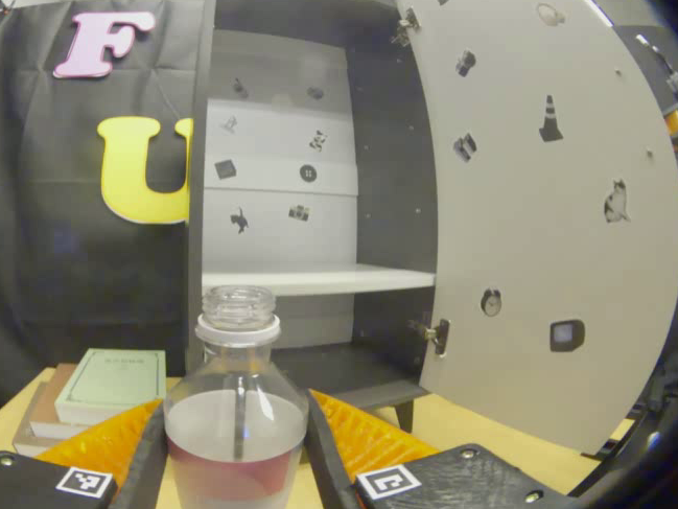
Q: Distance from the point at x=76, y=134 to the point at x=217, y=18, in inches? No need to be exact. Leave out the unit.
A: 19
Q: Would you say the point at x=71, y=65 or the point at x=417, y=52 is farther from the camera?
A: point at x=71, y=65
Q: What's the camera's distance to the point at x=264, y=209, in inches? No need to be exact. Leave out the unit.
A: 26
